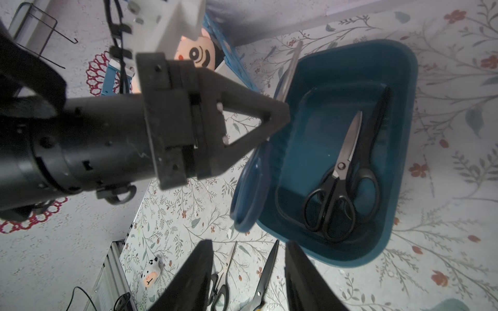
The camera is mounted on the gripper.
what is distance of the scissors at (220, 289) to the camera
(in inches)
11.9 in
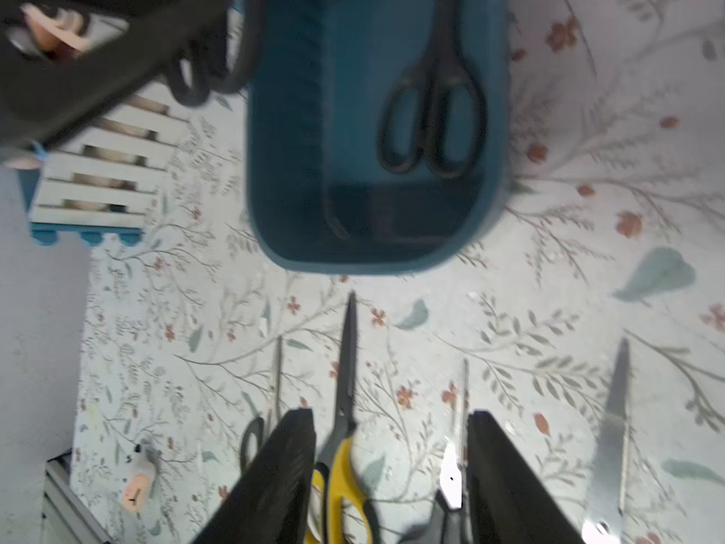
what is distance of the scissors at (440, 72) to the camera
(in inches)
9.3 in
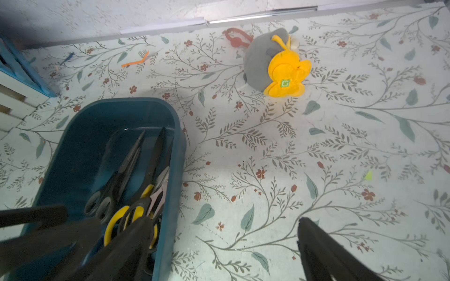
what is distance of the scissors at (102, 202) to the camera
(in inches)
8.7 in
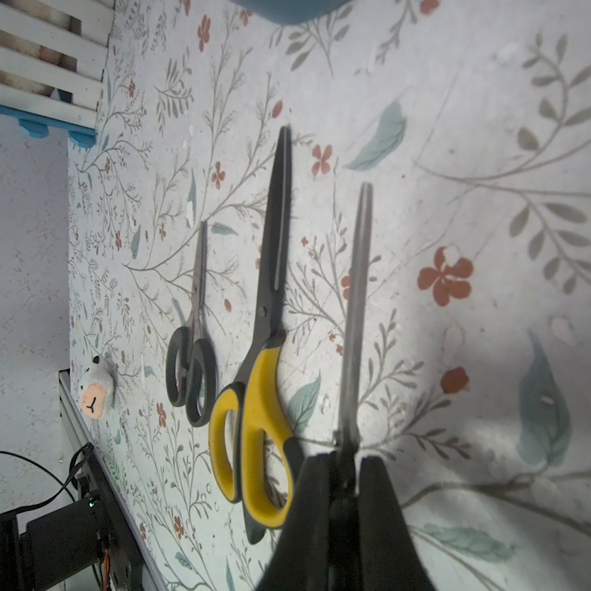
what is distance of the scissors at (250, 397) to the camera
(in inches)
6.0 in
